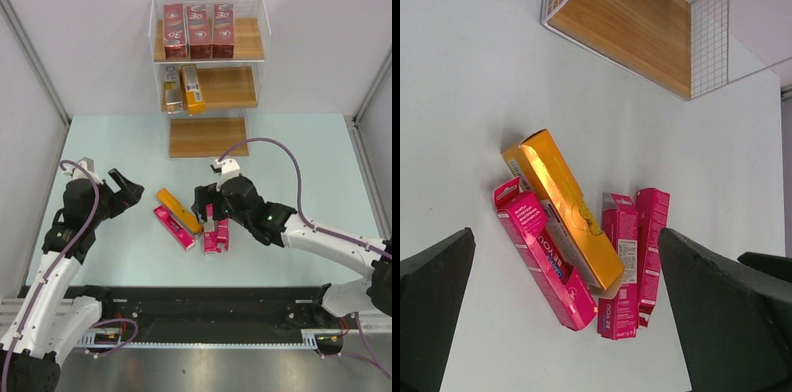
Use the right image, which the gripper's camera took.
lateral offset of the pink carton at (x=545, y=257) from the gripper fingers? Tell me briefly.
Probably 2.2 centimeters left.

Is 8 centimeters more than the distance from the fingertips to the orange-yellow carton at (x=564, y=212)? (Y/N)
N

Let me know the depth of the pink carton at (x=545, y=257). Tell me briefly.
The camera is 33.3 centimeters from the pink carton at (x=545, y=257).

